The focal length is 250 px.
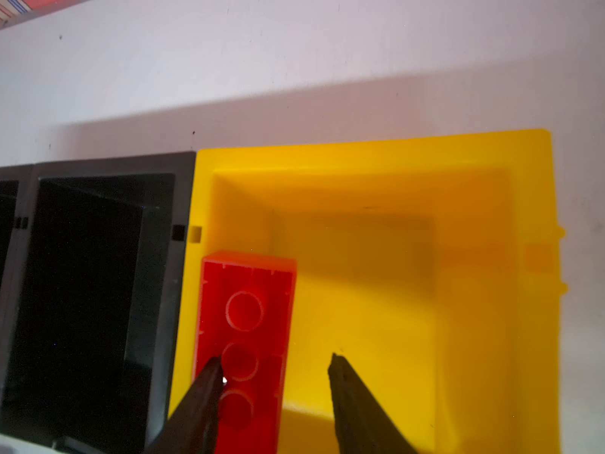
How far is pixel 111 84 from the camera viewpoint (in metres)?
0.238

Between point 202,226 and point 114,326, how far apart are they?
0.163 meters

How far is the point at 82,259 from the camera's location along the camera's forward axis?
0.570 ft

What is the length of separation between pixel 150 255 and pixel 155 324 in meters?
0.052

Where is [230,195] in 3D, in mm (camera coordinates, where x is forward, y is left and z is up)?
(119, 36, 14)

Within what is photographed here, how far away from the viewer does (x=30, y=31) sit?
11.36 inches

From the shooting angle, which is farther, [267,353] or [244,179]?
[244,179]

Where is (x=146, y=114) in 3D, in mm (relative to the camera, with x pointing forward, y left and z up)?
(222, 146, 98)

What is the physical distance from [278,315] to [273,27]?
0.694ft

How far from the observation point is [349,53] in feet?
0.599

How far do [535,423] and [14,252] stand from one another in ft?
0.818

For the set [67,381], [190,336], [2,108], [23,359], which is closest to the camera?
[190,336]

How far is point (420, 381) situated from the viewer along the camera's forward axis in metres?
0.147

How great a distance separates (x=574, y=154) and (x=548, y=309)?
11.0 cm

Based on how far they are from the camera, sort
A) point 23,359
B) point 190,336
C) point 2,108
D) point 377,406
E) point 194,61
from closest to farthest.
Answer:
1. point 377,406
2. point 190,336
3. point 23,359
4. point 194,61
5. point 2,108

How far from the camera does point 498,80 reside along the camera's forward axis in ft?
0.524

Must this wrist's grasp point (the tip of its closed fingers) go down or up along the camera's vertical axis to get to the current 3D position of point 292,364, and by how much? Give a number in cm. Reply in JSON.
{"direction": "down", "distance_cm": 3.1}

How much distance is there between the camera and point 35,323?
148 mm

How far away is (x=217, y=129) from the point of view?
0.659 feet

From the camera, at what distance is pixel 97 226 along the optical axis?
18.2 centimetres

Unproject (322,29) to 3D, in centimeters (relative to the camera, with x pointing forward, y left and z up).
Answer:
(19.0, -1.3, 13.6)

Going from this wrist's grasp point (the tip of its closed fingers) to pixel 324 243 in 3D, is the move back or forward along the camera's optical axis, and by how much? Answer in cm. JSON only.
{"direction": "forward", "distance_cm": 7.2}

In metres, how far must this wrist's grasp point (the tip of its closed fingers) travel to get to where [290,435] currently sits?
0.090

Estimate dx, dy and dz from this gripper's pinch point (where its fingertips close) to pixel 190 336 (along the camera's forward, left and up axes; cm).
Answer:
(1.0, 3.5, 0.6)

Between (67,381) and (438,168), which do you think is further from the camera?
(67,381)

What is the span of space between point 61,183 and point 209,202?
0.119 meters

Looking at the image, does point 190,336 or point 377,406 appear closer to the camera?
point 377,406
